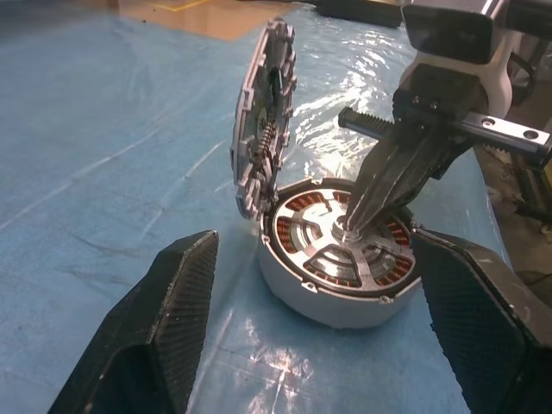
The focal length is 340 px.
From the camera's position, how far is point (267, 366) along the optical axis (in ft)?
0.492

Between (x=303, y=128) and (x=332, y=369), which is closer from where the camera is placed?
(x=332, y=369)

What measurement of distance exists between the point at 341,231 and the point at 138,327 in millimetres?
132

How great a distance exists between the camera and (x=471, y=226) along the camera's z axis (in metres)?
0.252

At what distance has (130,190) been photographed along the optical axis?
231mm

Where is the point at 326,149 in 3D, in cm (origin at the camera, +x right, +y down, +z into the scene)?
(4.4, -5.4, 30.9)

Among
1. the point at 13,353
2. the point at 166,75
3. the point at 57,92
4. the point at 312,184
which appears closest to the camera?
the point at 13,353

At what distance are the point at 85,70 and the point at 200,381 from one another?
383mm

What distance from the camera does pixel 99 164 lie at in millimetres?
250

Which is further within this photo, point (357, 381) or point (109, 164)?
point (109, 164)

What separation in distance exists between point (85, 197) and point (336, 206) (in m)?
0.163

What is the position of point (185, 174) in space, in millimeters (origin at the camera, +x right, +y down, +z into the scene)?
(-69, -26, 252)

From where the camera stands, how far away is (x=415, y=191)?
0.178 metres

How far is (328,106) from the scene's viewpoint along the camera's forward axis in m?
0.384

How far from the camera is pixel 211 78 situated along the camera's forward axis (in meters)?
0.402

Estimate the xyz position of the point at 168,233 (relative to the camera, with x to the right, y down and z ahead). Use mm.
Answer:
(-66, 15, 204)

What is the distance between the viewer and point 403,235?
0.184 meters

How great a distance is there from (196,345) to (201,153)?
0.706 feet

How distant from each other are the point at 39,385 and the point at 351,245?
149 mm

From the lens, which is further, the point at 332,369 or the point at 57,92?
the point at 57,92

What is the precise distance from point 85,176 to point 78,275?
0.302 ft

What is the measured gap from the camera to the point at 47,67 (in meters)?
0.375

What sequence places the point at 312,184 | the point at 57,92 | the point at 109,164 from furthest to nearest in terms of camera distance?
the point at 57,92 → the point at 109,164 → the point at 312,184
